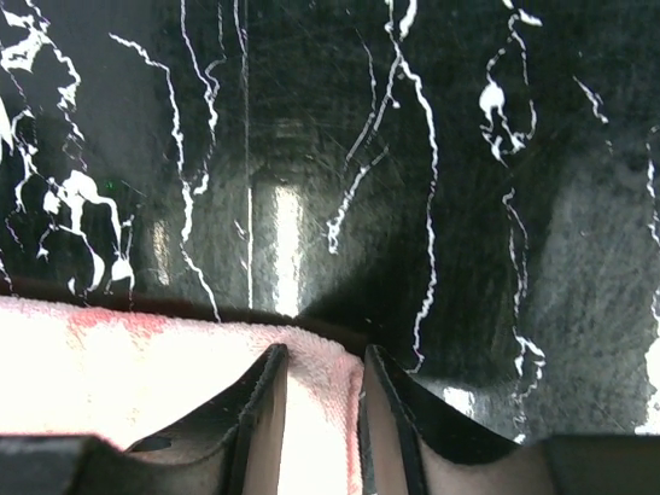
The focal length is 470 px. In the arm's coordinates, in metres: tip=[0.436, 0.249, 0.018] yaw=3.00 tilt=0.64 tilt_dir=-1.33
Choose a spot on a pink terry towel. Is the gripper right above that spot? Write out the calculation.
Pink terry towel: pixel (29, 367)
Going straight down, the gripper lands at: (329, 350)
Offset right in the image ≈ -0.122 m
Offset up in the image ≈ -0.018 m
Image right, in the arm's axes = (cos(yaw), sin(yaw)) = (cos(3.00), sin(3.00)) = (-0.990, 0.141)
Image up, in the arm's axes = (-sin(yaw), cos(yaw)) = (-0.141, -0.990)
Move = offset right × image right + offset up × image up = -0.122 × (-0.990, 0.141) + (-0.018) × (-0.141, -0.990) = (0.123, 0.001) m
Goal = tip + move = (0.436, 0.249) + (0.123, 0.001) = (0.559, 0.250) m
Length of the move = √(0.123² + 0.001²) = 0.123 m
Lined up (within 0.02 m)? 0.123 ≥ 0.02, so no
